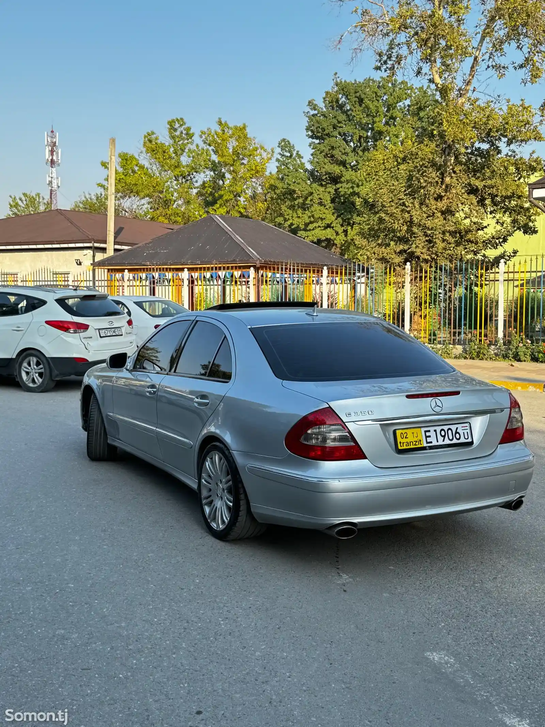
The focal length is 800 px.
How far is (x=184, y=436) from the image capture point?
5586 millimetres

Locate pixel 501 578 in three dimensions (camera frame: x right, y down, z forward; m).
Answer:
(1.29, 1.21, 4.50)

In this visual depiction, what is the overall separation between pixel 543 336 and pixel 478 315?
1.54 meters

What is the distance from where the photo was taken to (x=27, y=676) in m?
3.34

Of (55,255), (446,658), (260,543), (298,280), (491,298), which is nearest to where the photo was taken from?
(446,658)

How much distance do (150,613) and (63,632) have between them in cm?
44

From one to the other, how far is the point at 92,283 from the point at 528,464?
27115 mm

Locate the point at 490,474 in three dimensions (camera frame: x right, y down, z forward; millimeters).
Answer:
(1260, 639, 4598)

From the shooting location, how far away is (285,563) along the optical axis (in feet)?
15.7

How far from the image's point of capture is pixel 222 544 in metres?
5.11

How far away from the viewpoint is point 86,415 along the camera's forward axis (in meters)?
7.96

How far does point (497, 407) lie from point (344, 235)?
161 feet

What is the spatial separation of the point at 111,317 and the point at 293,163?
43.1 metres

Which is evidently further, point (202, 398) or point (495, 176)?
point (495, 176)

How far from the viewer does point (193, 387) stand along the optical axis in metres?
5.55

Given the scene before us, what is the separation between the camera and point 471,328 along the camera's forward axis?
1966cm

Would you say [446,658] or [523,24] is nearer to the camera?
[446,658]

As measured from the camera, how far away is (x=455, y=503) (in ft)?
14.7

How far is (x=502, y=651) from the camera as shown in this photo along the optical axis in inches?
141

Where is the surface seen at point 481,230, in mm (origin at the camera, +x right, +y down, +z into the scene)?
(7175, -4554, 27297)

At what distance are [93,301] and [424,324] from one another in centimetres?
1016

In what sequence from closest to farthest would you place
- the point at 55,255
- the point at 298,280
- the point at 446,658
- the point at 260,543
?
the point at 446,658, the point at 260,543, the point at 298,280, the point at 55,255

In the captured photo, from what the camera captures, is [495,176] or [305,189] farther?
[305,189]
